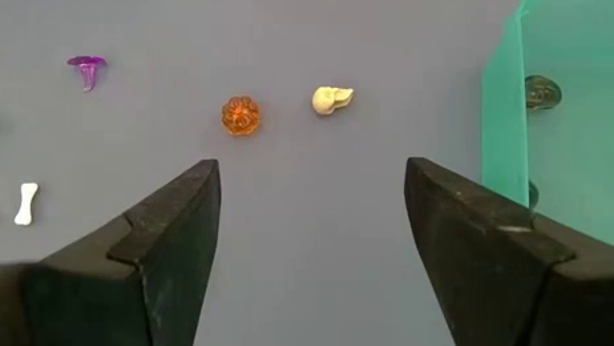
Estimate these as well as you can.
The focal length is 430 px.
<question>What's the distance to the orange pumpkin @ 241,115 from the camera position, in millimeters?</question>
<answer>258</answer>
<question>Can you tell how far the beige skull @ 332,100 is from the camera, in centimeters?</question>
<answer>25.3</answer>
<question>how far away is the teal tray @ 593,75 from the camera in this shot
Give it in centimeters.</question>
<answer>25.3</answer>
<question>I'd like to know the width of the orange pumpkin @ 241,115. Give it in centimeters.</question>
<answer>2.2</answer>
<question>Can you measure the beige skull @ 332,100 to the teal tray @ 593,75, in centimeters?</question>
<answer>15.5</answer>
